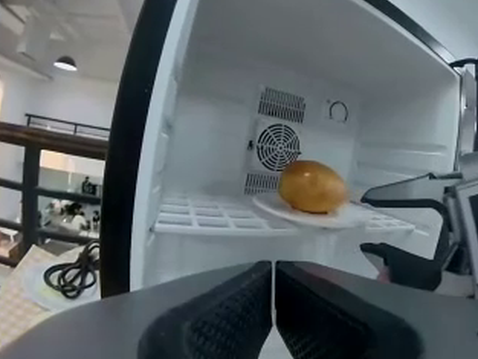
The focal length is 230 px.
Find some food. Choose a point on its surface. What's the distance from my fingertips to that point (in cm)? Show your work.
Where the fingertips would meet: at (286, 255), depth ≈ 11.0 cm
Food: at (313, 187), depth ≈ 27.6 cm
Ahead = object depth - fingertip depth = 27.6 - 11.0 = 16.6 cm
Right of the fingertips ≈ 4.4 cm
Down from the fingertips ≈ -0.7 cm
Total distance = √(ahead² + right² + down²) = √(16.6² + 4.4² + (-0.7)²) = 17.2 cm
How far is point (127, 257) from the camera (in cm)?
13.4
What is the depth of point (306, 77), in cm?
40.1
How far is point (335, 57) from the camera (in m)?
0.314
